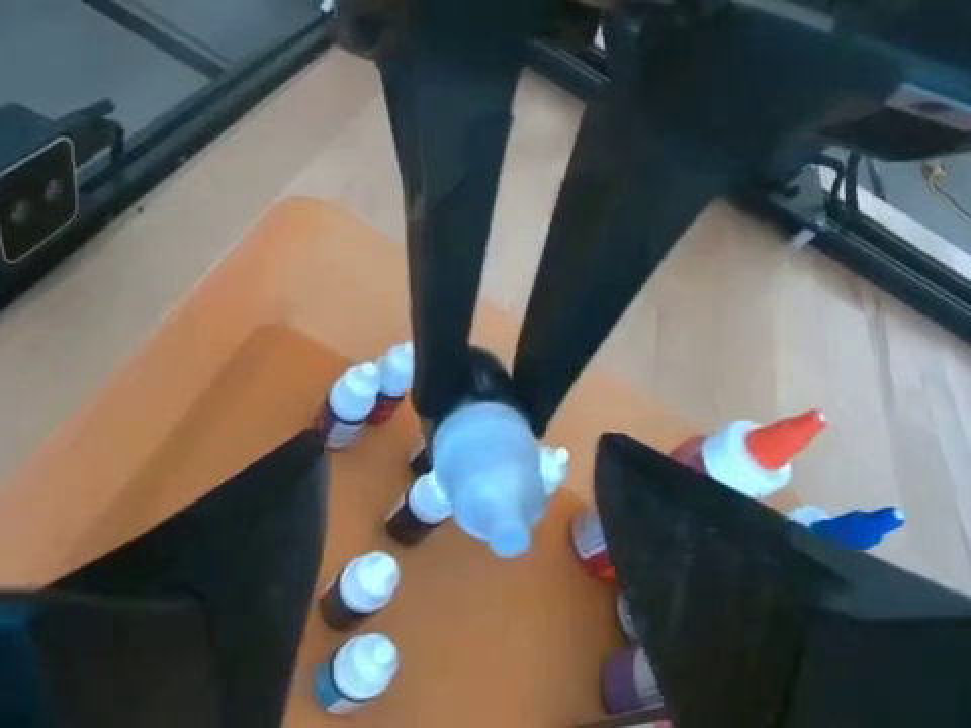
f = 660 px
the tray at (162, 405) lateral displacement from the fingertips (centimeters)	left by 10.6
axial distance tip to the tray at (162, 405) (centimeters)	14.3
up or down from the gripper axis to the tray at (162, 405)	down
